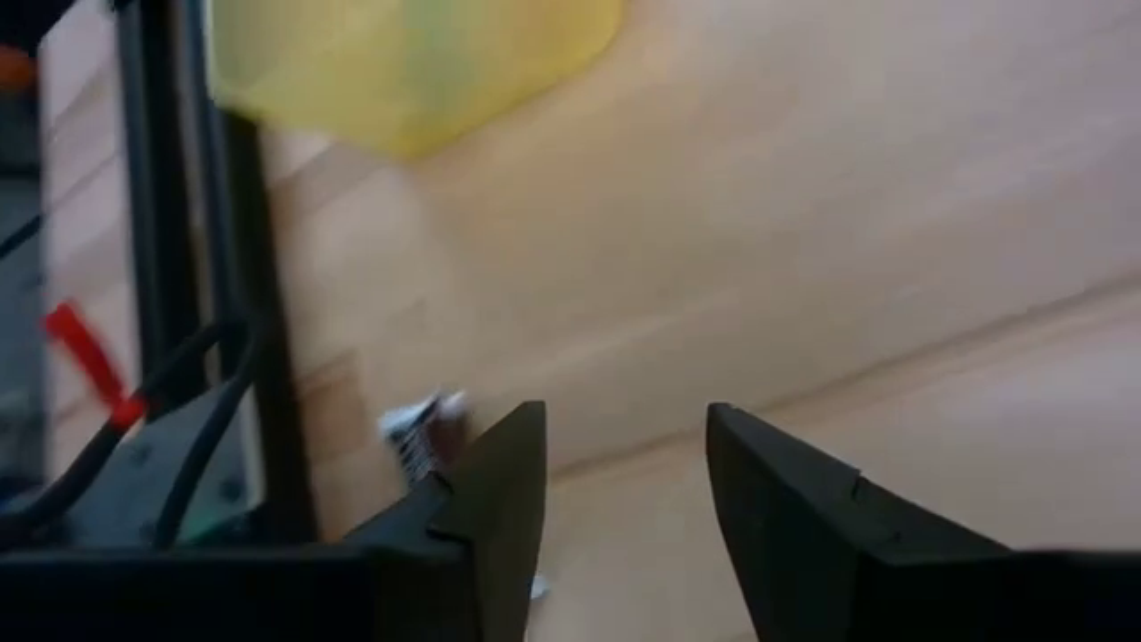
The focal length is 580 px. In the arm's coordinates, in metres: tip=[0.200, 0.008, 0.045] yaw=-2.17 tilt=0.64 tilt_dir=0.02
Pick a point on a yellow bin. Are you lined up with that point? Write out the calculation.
Yellow bin: pixel (389, 72)
Where the gripper would land if lowered straight down: (698, 424)
Error right in the picture ≈ -0.081 m
Error up in the picture ≈ 0.106 m
Picture right, in the arm's axes = (cos(yaw), sin(yaw)) = (cos(-2.17), sin(-2.17)) = (-0.564, -0.826)
Picture up, in the arm's axes = (-sin(yaw), cos(yaw)) = (0.826, -0.564)
Move = error right × picture right + error up × picture up = -0.081 × (-0.564, -0.826) + 0.106 × (0.826, -0.564) = (0.133, 0.007) m
Target = tip + move = (0.200, 0.008) + (0.133, 0.007) = (0.333, 0.015) m
Distance to move = √(0.133² + 0.007²) = 0.133 m
Lined up (within 0.02 m)? 0.133 ≥ 0.02, so no
